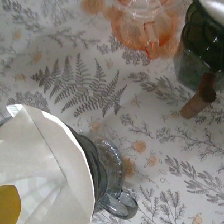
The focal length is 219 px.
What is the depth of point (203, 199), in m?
0.297
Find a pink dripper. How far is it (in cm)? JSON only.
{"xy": [143, 17], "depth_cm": 25.8}
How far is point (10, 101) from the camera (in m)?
0.352
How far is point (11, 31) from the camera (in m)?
0.378
